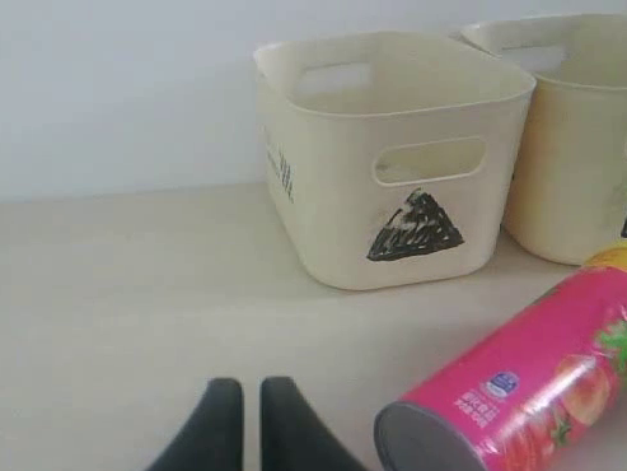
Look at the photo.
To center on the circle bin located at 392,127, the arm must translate right.
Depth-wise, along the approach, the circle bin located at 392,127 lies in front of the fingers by 0.303 m.
